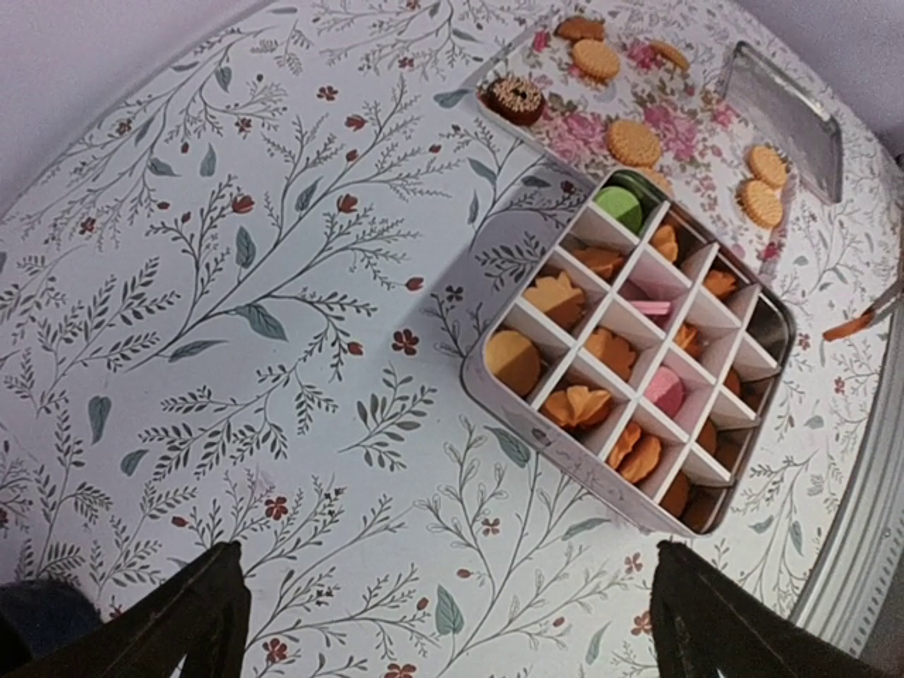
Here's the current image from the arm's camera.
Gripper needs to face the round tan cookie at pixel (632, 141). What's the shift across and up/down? 150 mm right, 76 mm up.
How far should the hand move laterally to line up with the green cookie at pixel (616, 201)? 116 mm right.
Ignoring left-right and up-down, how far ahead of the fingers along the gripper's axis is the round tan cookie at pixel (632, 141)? Around 327 mm.
